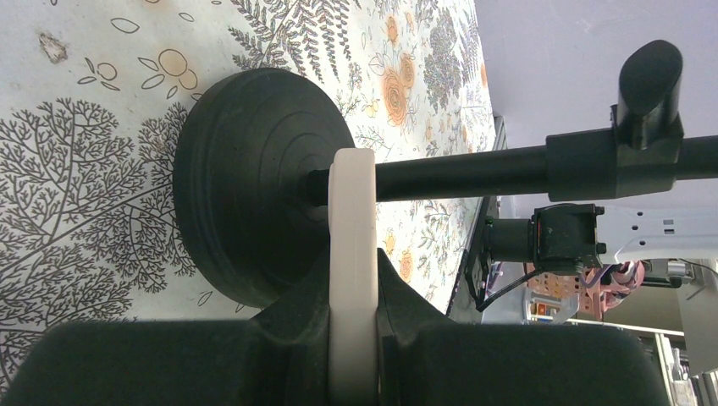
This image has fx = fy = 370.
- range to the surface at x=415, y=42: 34.1 cm
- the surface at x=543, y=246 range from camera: 47.1 cm
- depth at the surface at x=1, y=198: 9.3 cm
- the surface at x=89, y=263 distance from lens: 10.9 cm
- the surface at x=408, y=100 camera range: 32.4 cm
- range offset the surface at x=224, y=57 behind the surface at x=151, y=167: 2.8 cm
